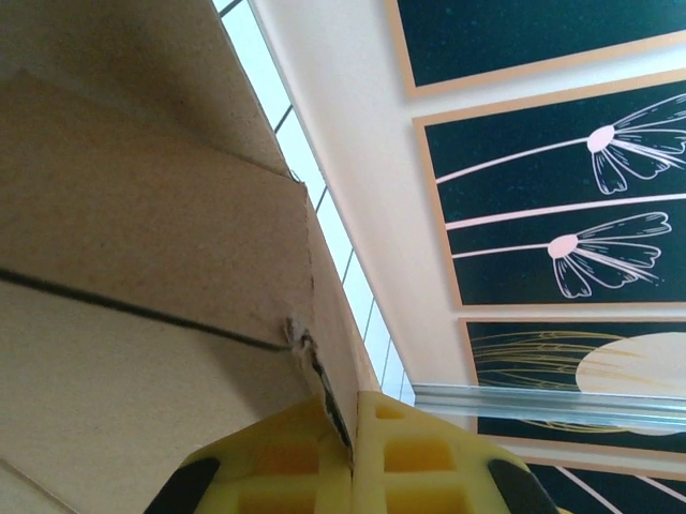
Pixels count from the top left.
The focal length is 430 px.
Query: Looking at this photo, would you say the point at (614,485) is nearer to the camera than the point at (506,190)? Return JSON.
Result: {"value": false}
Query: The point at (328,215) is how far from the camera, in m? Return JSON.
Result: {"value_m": 0.478}
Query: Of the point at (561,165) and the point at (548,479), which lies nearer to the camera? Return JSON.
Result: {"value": "point at (561,165)"}
